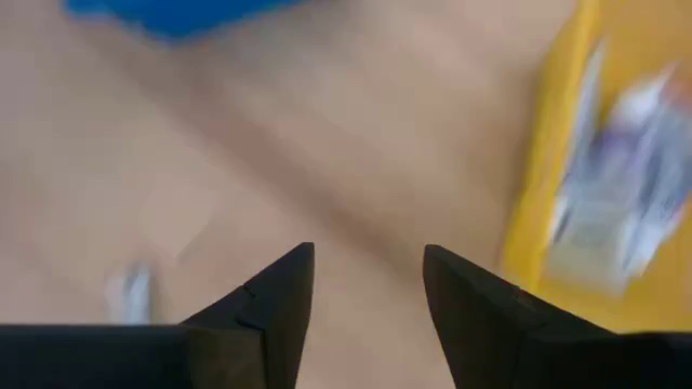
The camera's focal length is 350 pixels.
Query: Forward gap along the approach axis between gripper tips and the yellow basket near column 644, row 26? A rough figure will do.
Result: About 4 in
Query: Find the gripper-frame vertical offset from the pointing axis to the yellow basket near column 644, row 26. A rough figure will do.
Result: 3 in up
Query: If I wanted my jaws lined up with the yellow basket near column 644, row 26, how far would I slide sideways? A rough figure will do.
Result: 6 in to the right
